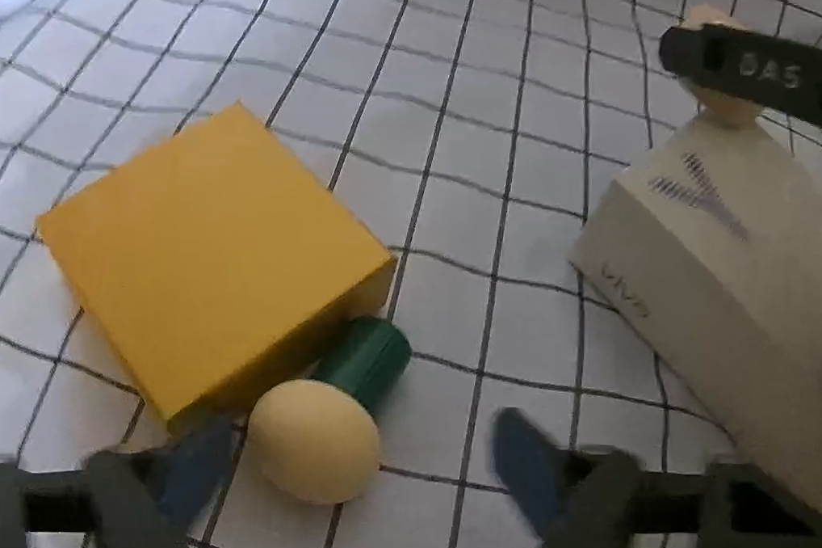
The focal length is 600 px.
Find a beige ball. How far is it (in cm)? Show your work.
Position in the image: (313, 443)
Edges: (259, 401), (368, 482)
Size in pixels = √((368 − 259)² + (482 − 401)²) = 136 px
Real size ≈ 3.7 cm
Depth = focal length × real size ÷ size in pixels = 600 × 3.7 ÷ 136 = 16.3 cm
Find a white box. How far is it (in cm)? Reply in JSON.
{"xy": [717, 246], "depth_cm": 17.0}
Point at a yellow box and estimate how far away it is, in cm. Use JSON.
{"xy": [210, 257], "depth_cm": 17.2}
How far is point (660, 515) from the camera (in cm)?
8.1
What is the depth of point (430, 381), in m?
0.20
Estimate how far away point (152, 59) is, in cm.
26.2
